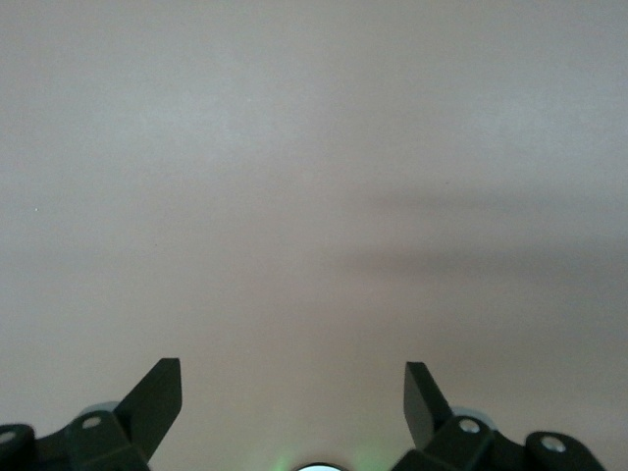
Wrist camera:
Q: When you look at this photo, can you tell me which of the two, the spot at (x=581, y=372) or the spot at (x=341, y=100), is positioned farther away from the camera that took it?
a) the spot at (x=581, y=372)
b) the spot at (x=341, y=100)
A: a
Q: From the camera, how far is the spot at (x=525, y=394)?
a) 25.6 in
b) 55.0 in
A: a
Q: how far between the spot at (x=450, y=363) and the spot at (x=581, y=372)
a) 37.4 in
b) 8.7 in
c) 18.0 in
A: b
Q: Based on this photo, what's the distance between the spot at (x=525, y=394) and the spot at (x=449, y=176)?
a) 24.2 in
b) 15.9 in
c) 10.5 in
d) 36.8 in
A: b
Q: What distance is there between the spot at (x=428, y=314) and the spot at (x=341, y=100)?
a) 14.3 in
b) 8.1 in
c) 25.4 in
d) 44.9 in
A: a
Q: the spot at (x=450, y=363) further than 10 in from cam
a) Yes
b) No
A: a
